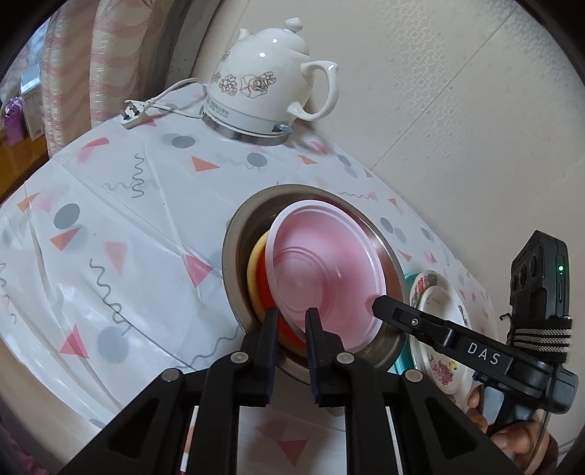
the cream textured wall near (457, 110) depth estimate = 266 mm
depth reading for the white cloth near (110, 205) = 157 mm
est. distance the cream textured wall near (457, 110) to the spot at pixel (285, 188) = 390 mm
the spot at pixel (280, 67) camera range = 206 mm
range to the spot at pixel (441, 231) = 478 mm
